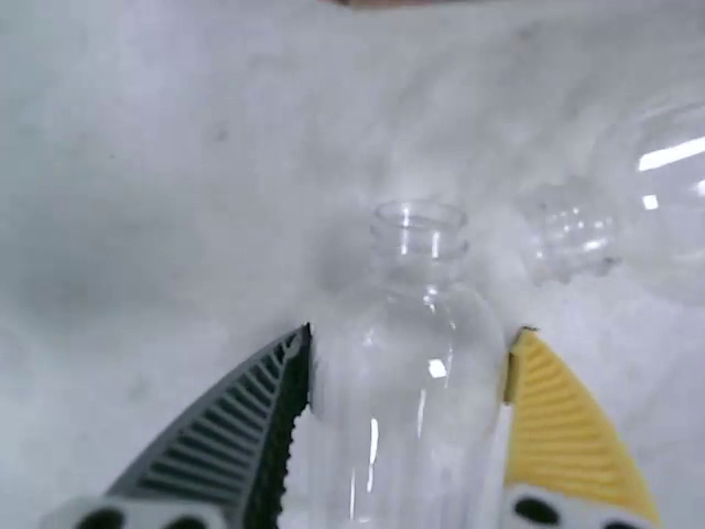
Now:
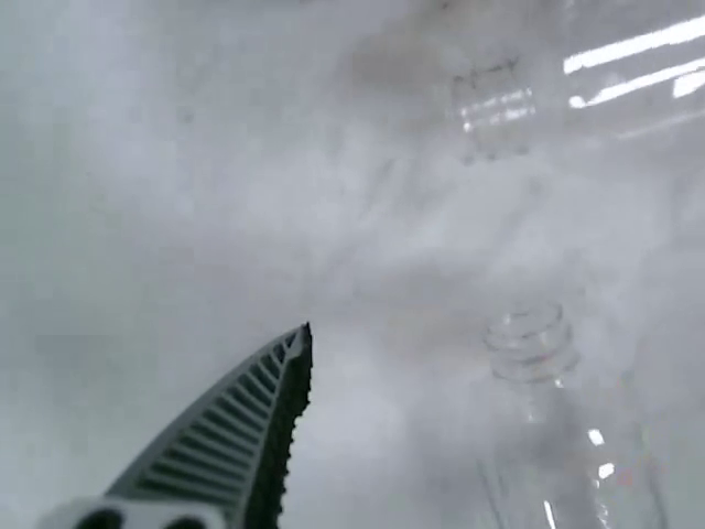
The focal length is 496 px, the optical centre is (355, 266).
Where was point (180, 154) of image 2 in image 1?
[202, 148]
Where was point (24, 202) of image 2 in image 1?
[24, 180]
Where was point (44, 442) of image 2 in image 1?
[42, 417]
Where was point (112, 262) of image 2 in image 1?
[121, 253]
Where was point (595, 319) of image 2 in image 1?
[616, 359]
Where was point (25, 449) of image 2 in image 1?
[22, 421]
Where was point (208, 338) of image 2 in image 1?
[219, 338]
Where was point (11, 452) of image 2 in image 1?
[7, 423]
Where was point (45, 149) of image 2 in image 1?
[49, 124]
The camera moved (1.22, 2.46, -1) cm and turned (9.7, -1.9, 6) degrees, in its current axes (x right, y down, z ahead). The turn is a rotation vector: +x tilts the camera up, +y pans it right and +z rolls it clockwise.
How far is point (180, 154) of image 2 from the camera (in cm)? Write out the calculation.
In image 1: (202, 148)
Lens distortion: small
Without the rotation = (202, 148) rotated by (-9.7, 1.9, -6) degrees = (216, 250)
Disparity in y = 250 - 154 = 96 px
Pixels from centre = 250 - 266 = -16 px
Depth = (focal length · move down - pixels from centre · move ahead) / disparity = (496 · 2.46 - (-16) · (-1)) / 96 = (1220.16 - 16) / 96 = 1204.16 / 96 = 12.5 cm
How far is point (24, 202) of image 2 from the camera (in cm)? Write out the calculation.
In image 1: (24, 180)
Lens distortion: small
Without the rotation = (24, 180) rotated by (-9.7, 1.9, -6) degrees = (47, 299)
Disparity in y = 299 - 202 = 97 px
Pixels from centre = 299 - 266 = 33 px
Depth = (focal length · move down - pixels from centre · move ahead) / disparity = (496 · 2.46 - 33 · (-1)) / 97 = (1220.16 - (-33)) / 97 = 1253.16 / 97 = 12.9 cm
